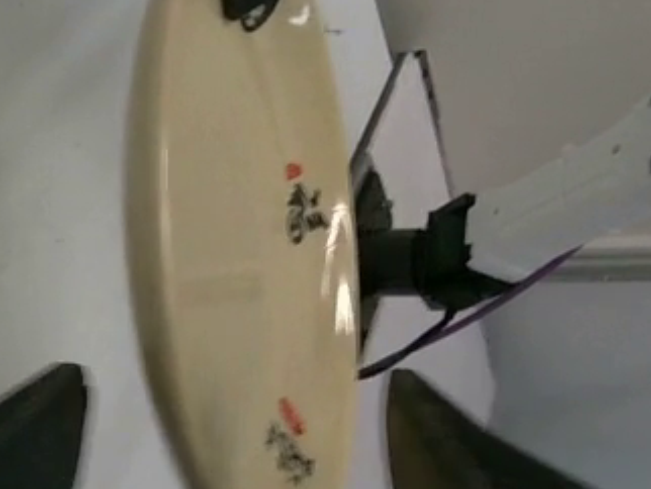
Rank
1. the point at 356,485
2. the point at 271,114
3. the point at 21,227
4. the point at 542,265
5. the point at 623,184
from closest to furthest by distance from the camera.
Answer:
the point at 271,114
the point at 21,227
the point at 623,184
the point at 542,265
the point at 356,485

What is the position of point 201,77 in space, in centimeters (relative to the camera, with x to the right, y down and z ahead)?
(-2.8, -3.7, 18.0)

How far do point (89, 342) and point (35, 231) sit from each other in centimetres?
6.8

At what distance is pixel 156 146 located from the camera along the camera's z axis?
0.118 m

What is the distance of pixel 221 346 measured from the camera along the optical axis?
0.180 m

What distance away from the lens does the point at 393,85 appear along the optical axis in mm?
862

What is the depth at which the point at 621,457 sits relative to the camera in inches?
53.07

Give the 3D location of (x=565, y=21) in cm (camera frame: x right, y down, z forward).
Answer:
(24.5, -22.9, 85.3)

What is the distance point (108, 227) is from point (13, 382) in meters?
0.104

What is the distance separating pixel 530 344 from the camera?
121.7cm

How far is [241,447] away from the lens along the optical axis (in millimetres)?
177

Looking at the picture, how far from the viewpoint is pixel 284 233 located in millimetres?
228

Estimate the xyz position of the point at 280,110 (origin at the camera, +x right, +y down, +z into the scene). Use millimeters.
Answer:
(-13, -37, 224)

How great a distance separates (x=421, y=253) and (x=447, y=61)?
318 mm

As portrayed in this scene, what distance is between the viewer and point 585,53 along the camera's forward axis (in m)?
0.871

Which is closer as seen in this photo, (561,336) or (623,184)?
(623,184)

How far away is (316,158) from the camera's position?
0.243m

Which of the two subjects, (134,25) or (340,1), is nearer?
(134,25)

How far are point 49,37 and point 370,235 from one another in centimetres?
39.5

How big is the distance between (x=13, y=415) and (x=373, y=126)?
718 millimetres

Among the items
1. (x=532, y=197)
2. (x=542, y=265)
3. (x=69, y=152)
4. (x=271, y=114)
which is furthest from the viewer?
(x=542, y=265)

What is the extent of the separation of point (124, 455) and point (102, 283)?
9.7cm

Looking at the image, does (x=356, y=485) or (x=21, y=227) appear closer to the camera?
(x=21, y=227)
